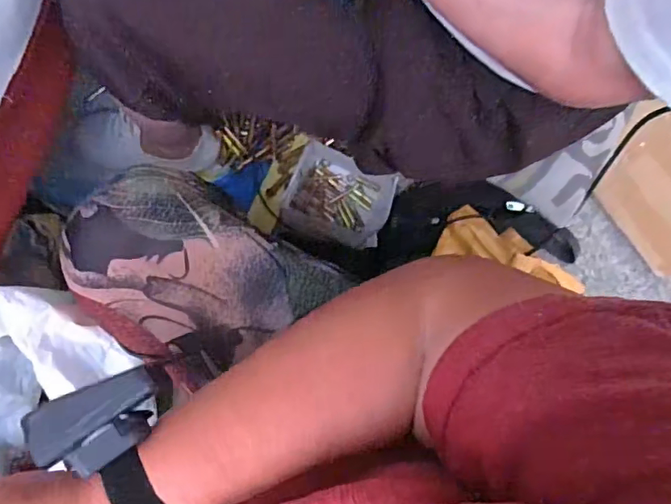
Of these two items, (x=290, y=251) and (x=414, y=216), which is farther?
(x=414, y=216)

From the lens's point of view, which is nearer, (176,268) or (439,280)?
(439,280)

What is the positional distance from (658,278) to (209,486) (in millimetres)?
841

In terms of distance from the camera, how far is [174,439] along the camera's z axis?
0.817 feet

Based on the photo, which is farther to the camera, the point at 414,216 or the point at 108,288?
the point at 414,216

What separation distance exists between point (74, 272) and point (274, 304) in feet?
0.489

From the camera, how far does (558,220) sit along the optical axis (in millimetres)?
615

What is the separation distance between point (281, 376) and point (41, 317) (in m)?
0.275

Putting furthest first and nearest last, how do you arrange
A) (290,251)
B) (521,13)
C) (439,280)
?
(290,251) > (521,13) > (439,280)

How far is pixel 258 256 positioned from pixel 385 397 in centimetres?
15.7

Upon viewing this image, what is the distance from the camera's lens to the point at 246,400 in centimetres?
25.8

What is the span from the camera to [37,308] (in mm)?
421

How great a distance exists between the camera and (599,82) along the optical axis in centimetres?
34.0

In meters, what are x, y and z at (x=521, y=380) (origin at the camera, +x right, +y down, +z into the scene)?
(0.074, 0.053, 0.212)

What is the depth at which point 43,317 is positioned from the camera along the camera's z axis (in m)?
0.424

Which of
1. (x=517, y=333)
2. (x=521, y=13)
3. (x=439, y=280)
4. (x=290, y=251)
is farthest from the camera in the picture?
(x=290, y=251)

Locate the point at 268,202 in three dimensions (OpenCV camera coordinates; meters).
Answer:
(-0.112, -0.077, 0.855)

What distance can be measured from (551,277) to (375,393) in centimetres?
48.9

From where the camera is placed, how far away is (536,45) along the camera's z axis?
13.64 inches

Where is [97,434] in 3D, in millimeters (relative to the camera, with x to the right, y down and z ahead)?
(-117, 90, 240)

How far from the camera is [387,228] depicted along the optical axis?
31.57 inches

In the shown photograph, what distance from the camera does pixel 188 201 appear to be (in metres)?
0.384

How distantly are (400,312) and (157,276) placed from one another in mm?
181
